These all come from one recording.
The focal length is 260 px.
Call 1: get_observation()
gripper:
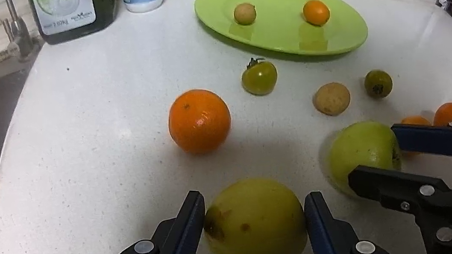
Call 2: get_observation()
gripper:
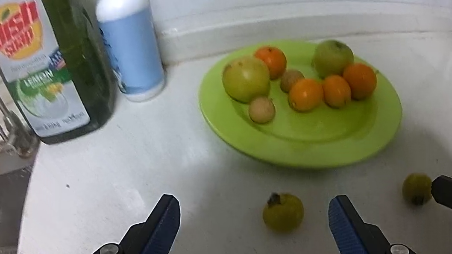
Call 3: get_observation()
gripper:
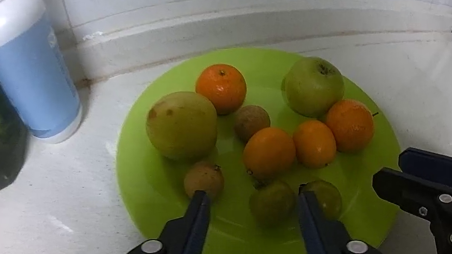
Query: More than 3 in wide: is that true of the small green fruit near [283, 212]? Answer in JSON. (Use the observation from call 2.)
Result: {"result": false}
